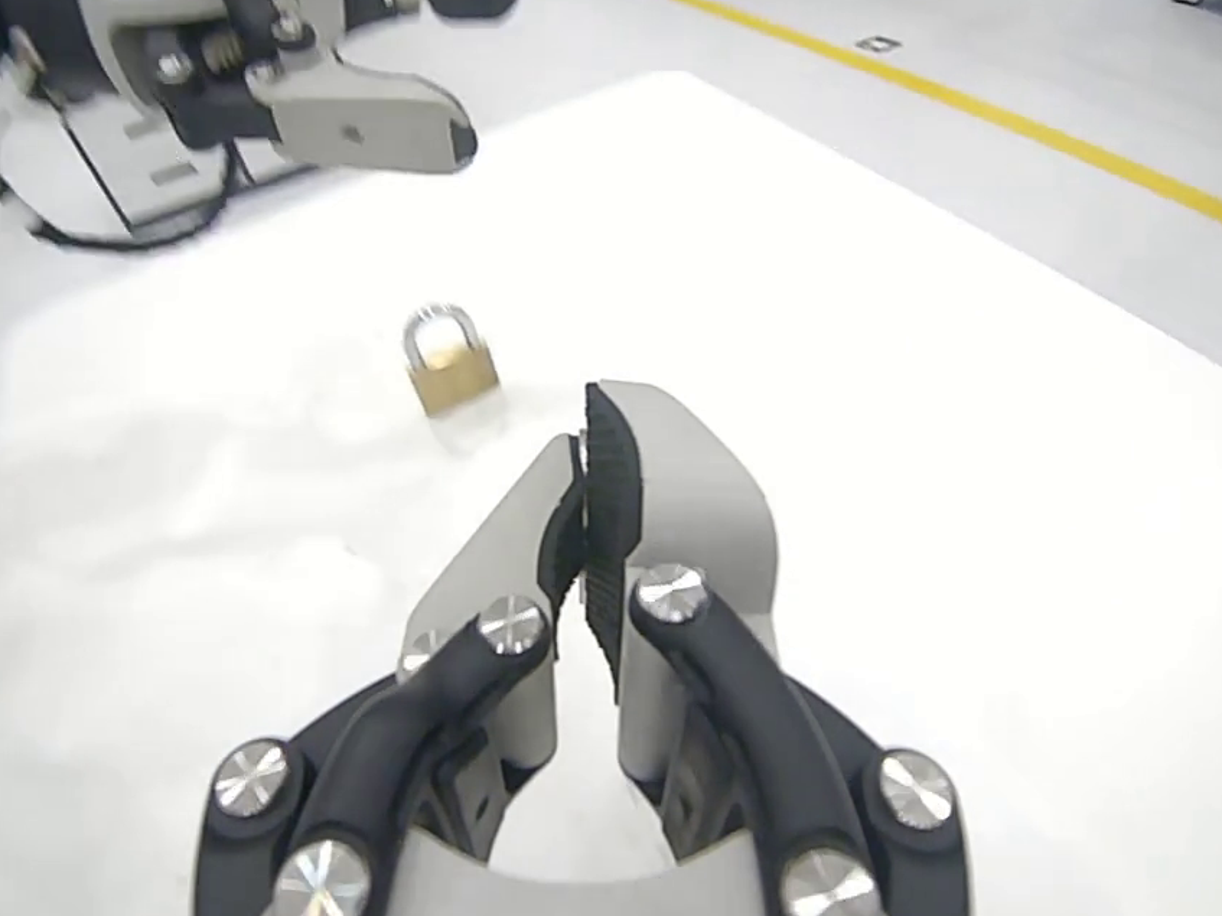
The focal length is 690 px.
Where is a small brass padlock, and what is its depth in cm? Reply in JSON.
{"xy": [452, 371], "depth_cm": 37.0}
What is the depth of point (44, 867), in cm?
24.5
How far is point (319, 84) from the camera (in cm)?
16.6
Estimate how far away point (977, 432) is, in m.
0.318
